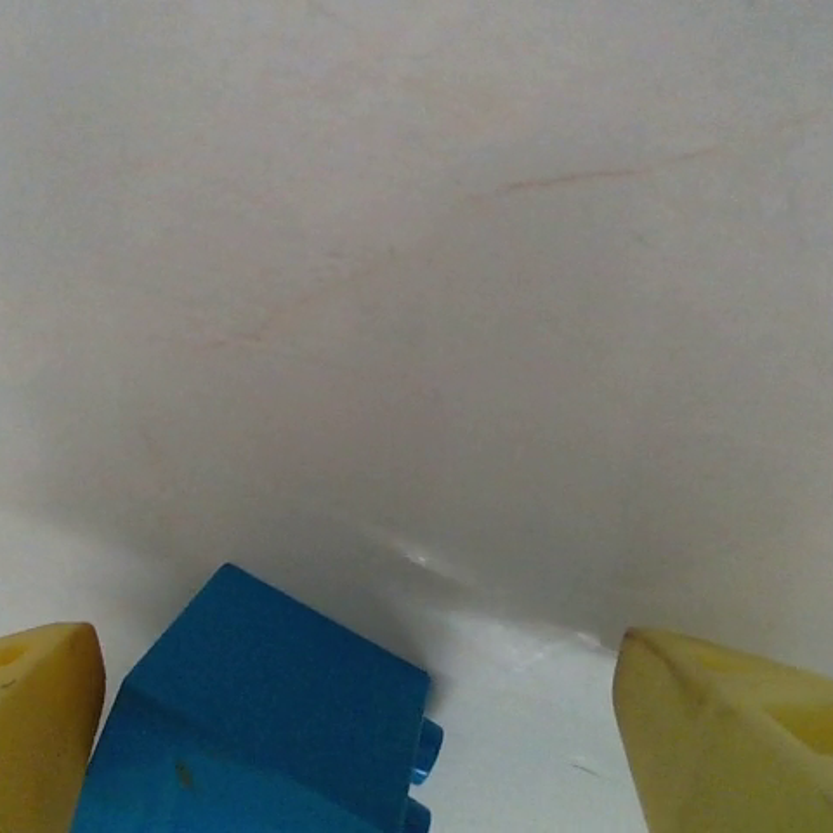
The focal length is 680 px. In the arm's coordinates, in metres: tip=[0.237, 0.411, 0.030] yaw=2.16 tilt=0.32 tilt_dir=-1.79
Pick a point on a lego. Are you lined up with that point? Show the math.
Lego: at (261, 721)
Going straight down, the gripper lands at: (382, 608)
Error right in the picture: about -0.011 m
Error up in the picture: about -0.001 m
Picture right, in the arm's axes = (cos(yaw), sin(yaw)) = (cos(2.16), sin(2.16)) = (-0.556, 0.831)
Picture up, in the arm's axes = (-sin(yaw), cos(yaw)) = (-0.831, -0.556)
Move = error right * picture right + error up * picture up = -0.011 * (-0.556, 0.831) + (-0.001) * (-0.831, -0.556) = (0.007, -0.009) m
New position = tip + move = (0.237, 0.411) + (0.007, -0.009) = (0.244, 0.402) m
Length of the move = sqrt(0.007^2 + (-0.009)^2) = 0.011 m
Lined up (within 0.02 m)? 0.011 < 0.02, so yes
